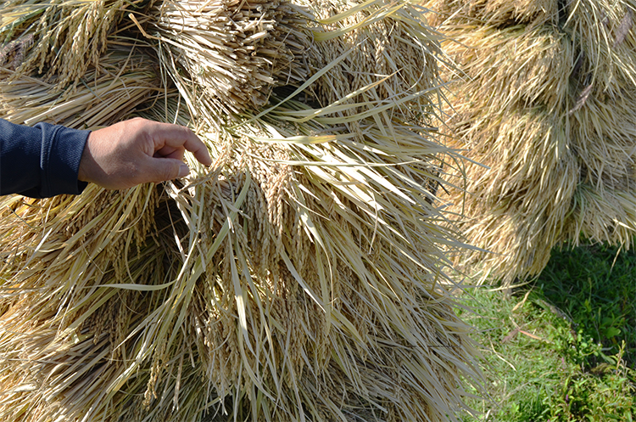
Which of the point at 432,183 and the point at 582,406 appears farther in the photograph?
the point at 582,406

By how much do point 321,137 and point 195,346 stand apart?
511 millimetres

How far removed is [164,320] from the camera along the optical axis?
91 cm

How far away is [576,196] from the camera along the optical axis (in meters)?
2.38

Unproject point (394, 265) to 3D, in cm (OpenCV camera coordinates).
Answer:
(17, 12, 105)

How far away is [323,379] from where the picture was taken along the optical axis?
107cm

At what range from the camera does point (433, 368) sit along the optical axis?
1.21m

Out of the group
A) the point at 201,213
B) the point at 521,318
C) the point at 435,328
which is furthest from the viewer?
the point at 521,318

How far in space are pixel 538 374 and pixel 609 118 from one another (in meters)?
1.27

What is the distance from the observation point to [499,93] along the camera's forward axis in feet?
7.39

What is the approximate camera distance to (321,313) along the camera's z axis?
3.10ft

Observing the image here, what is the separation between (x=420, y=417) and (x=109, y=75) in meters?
1.06

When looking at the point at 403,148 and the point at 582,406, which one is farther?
the point at 582,406

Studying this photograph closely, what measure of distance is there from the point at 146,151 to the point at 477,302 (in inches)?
91.2

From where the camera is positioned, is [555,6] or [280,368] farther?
[555,6]

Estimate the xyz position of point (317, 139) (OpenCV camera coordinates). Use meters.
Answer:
(0.00, -0.13, 0.88)

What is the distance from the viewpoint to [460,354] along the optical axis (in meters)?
1.32

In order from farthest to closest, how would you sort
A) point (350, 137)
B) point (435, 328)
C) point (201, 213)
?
1. point (435, 328)
2. point (350, 137)
3. point (201, 213)

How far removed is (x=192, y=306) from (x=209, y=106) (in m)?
0.39

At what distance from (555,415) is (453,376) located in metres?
1.25

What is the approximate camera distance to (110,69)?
3.11 ft

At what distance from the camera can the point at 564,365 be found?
2385 millimetres

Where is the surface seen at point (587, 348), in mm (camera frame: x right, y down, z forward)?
(1377, 703, 2447)
